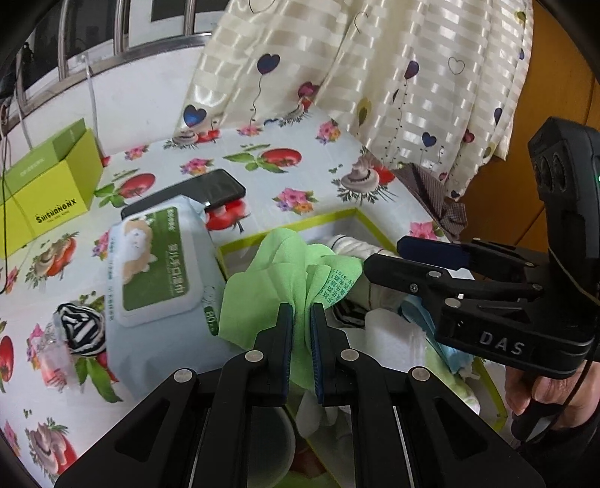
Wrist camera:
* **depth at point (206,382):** 7 cm
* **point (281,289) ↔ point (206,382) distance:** 7 cm
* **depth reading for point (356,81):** 41 cm
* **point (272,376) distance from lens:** 7 cm
